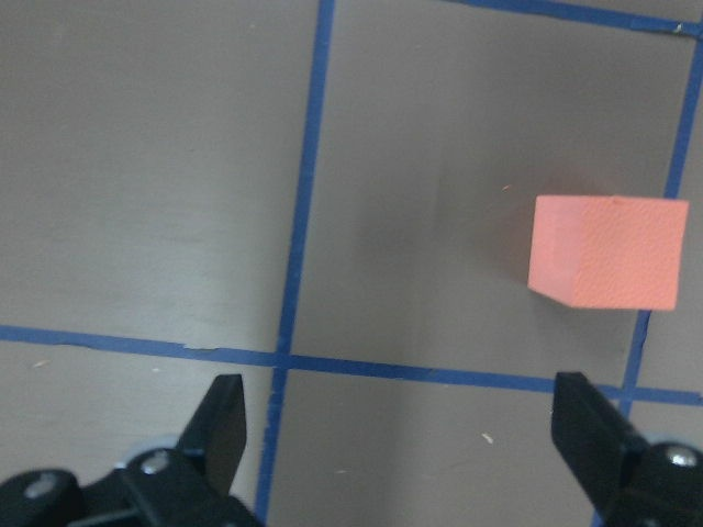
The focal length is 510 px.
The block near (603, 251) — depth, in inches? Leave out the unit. 11.1
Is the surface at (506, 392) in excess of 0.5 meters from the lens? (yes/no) No.
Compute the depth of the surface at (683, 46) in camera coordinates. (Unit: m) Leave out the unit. 0.328
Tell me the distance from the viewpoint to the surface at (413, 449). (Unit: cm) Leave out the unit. 35.6
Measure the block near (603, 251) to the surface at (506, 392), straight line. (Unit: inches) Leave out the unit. 4.9
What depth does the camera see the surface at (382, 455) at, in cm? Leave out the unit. 35.5
